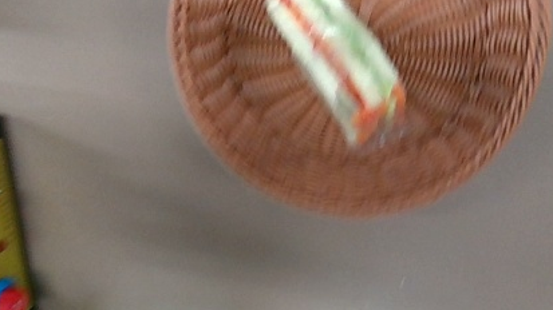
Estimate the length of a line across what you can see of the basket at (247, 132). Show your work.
Physical span ≈ 29.2 cm
Opposite edges: (169, 41), (548, 41)
Span in pixels = 548 - 169 = 379 px
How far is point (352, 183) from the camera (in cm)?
47.8
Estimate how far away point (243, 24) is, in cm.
45.2
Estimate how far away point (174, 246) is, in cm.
58.9
